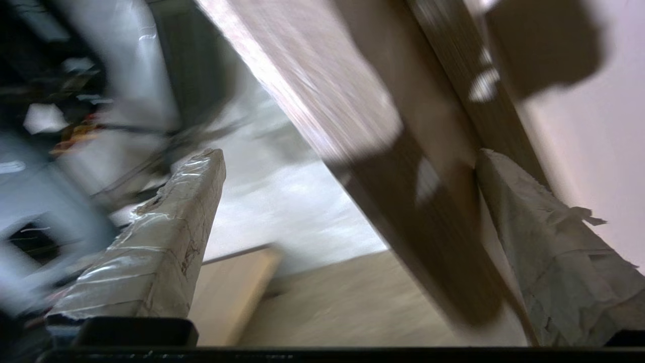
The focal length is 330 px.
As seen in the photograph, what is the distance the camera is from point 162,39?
1.160 ft
